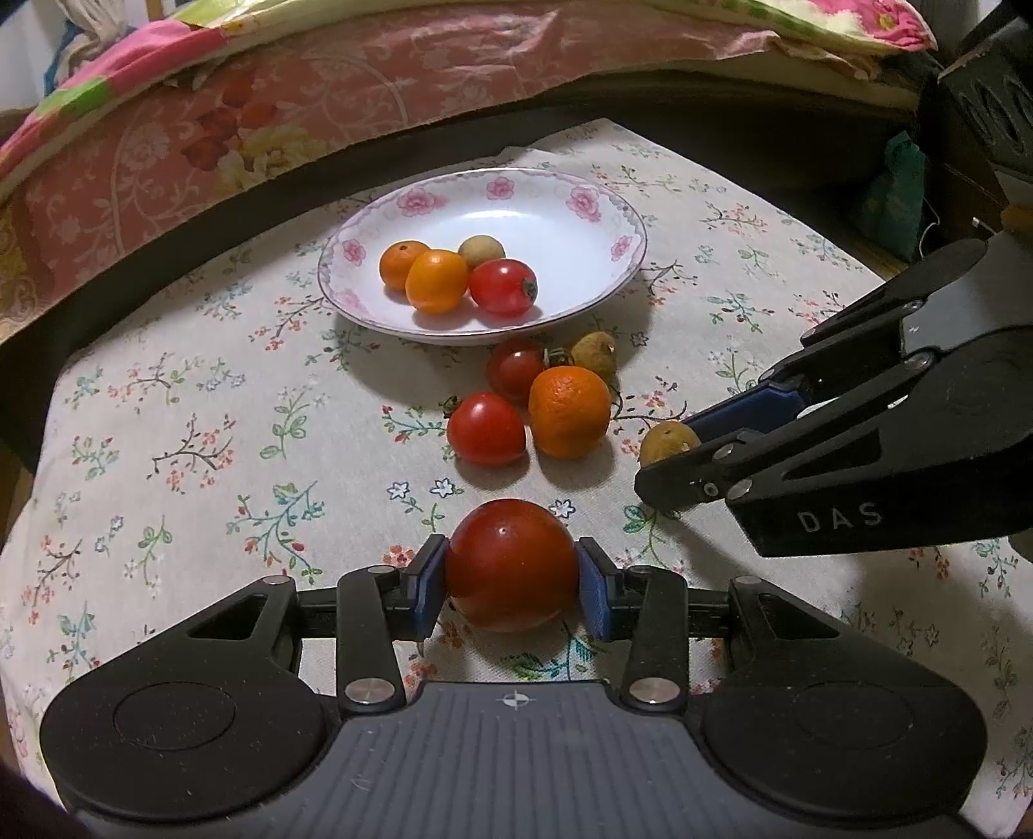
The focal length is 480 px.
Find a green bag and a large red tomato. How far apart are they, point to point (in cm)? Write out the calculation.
Green bag: at (894, 194), depth ≈ 73.3 cm
Large red tomato: at (511, 565), depth ≈ 12.5 cm
Difference in the image plane ≈ 104.3 cm
Depth difference = 73.3 - 12.5 = 60.8 cm
Total distance = √(difference in the image plane² + depth difference²) = √(104.3² + 60.8²) = 120.7 cm
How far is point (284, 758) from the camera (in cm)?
4.4
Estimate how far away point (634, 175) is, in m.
0.356
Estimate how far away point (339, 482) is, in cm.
19.5
